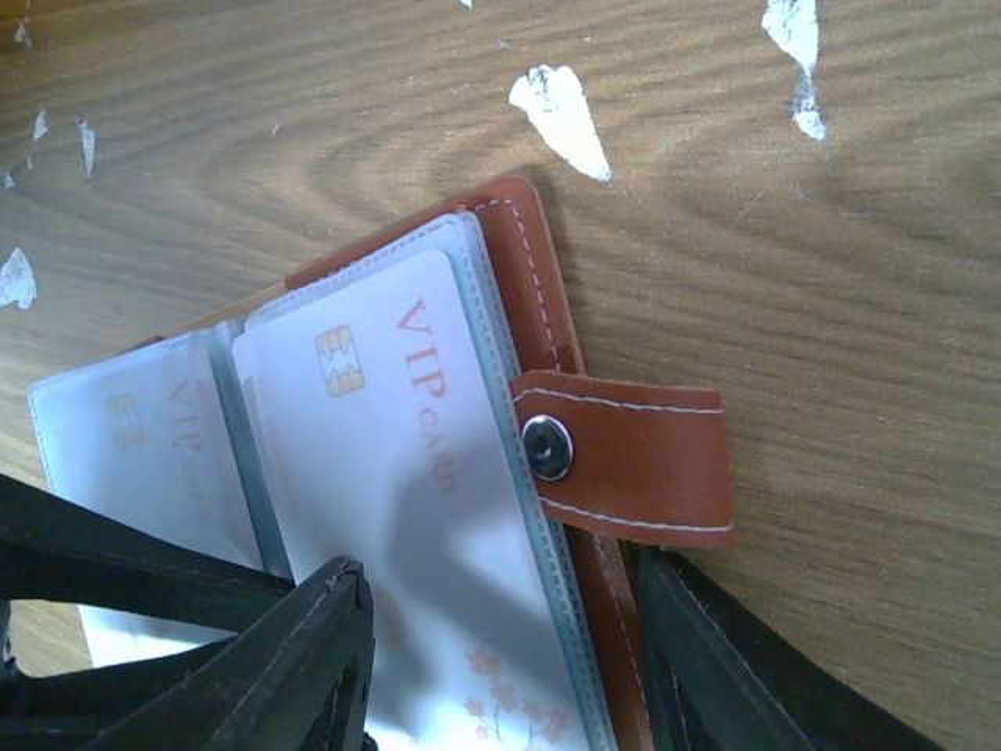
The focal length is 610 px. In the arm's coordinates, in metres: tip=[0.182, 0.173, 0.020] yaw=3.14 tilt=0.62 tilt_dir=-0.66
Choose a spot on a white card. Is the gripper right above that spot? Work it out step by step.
White card: at (387, 470)
Where the gripper would land: (506, 588)
Offset right in the picture ≈ -0.022 m
Offset up in the picture ≈ 0.017 m
Picture right, in the arm's axes = (cos(yaw), sin(yaw)) = (cos(3.14), sin(3.14)) = (-1.000, 0.002)
Picture up, in the arm's axes = (-sin(yaw), cos(yaw)) = (-0.002, -1.000)
Move = offset right × picture right + offset up × picture up = -0.022 × (-1.000, 0.002) + 0.017 × (-0.002, -1.000) = (0.022, -0.017) m
Target = tip + move = (0.182, 0.173) + (0.022, -0.017) = (0.204, 0.156) m
Length of the move = √(0.022² + (-0.017)²) = 0.028 m
Lined up (within 0.02 m)? 0.028 ≥ 0.02, so no
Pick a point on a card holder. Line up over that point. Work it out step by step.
Card holder: at (645, 481)
Where the gripper would land: (506, 588)
Offset right in the picture ≈ 0.022 m
Offset up in the picture ≈ 0.020 m
Picture right, in the arm's axes = (cos(yaw), sin(yaw)) = (cos(3.14), sin(3.14)) = (-1.000, 0.002)
Picture up, in the arm's axes = (-sin(yaw), cos(yaw)) = (-0.002, -1.000)
Move = offset right × picture right + offset up × picture up = 0.022 × (-1.000, 0.002) + 0.020 × (-0.002, -1.000) = (-0.022, -0.020) m
Target = tip + move = (0.182, 0.173) + (-0.022, -0.020) = (0.160, 0.153) m
Length of the move = √((-0.022)² + (-0.020)²) = 0.030 m
Already lined up (within 0.02 m)? 0.030 ≥ 0.02, so no
